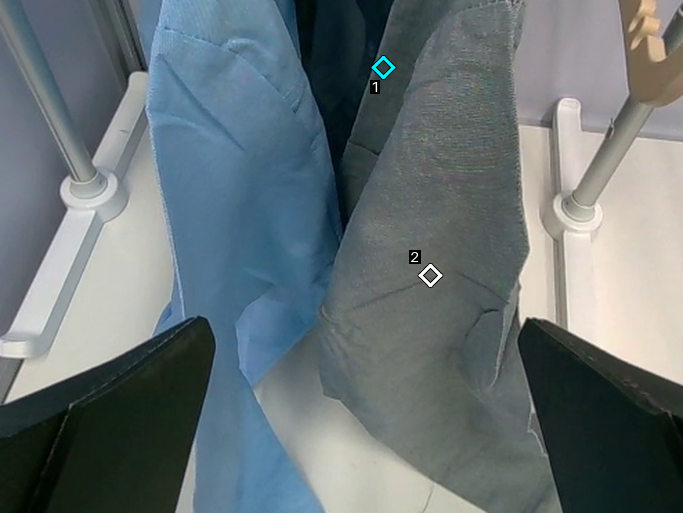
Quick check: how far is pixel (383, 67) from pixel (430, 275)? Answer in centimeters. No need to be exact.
About 10 centimetres.
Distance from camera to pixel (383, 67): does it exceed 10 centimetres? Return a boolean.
True
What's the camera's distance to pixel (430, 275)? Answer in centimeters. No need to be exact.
About 25 centimetres.
